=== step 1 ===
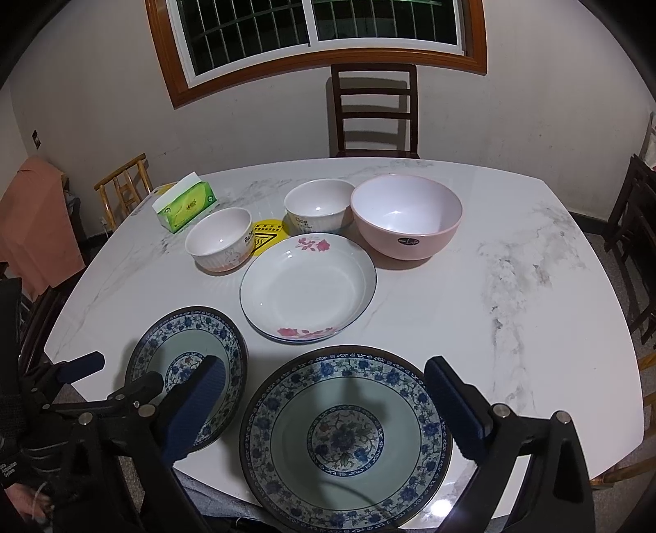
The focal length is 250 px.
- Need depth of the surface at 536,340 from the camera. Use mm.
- roughly 230 millimeters
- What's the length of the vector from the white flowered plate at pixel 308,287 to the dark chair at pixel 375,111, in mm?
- roughly 1015 millimeters
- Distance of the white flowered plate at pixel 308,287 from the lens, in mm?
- roughly 338 millimeters
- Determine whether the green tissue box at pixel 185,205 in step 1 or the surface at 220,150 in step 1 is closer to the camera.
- the green tissue box at pixel 185,205 in step 1
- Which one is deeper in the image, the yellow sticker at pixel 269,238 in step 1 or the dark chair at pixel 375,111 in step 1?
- the dark chair
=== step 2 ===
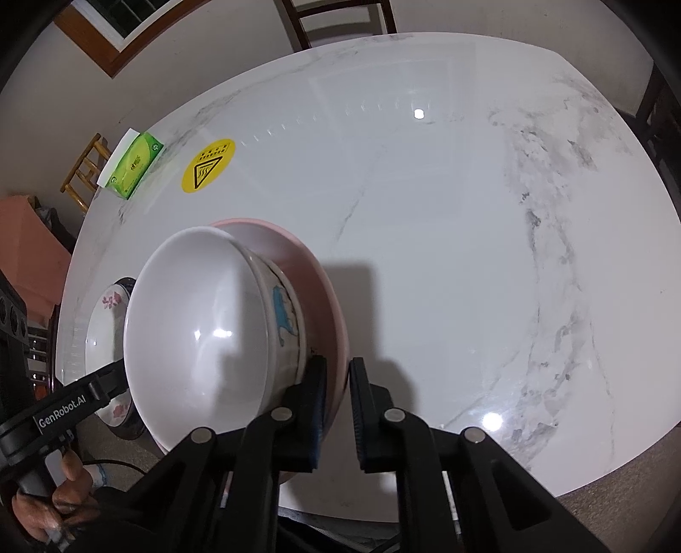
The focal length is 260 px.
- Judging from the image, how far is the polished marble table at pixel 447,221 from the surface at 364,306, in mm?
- roughly 94 millimeters
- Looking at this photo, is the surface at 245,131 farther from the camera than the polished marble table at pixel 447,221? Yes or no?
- yes
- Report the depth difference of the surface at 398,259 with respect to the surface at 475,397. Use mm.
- roughly 41 millimeters
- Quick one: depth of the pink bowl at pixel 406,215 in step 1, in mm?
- roughly 375 millimeters
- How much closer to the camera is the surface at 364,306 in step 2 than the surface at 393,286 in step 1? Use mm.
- 132 millimeters
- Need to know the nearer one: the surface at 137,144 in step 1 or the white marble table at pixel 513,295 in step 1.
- the white marble table at pixel 513,295 in step 1
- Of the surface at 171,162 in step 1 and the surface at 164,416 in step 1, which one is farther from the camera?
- the surface at 171,162 in step 1
